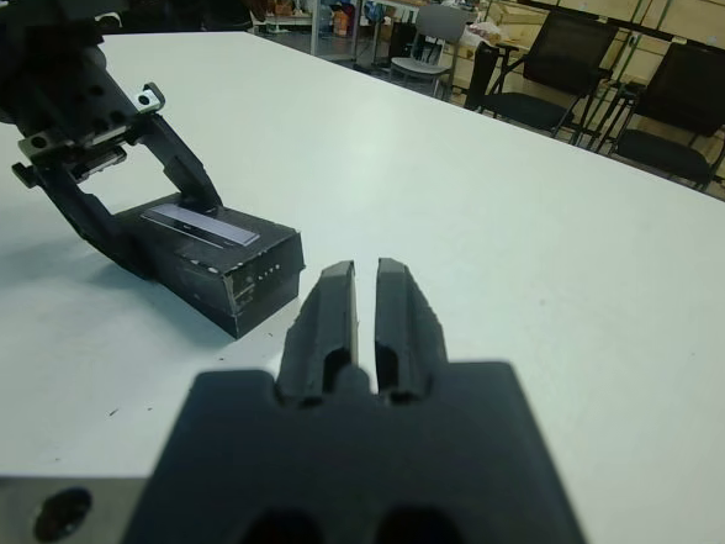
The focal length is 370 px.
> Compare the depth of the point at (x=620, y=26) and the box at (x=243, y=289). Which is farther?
the point at (x=620, y=26)
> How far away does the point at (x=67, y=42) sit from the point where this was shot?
181 mm
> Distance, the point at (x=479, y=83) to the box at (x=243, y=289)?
2518 mm
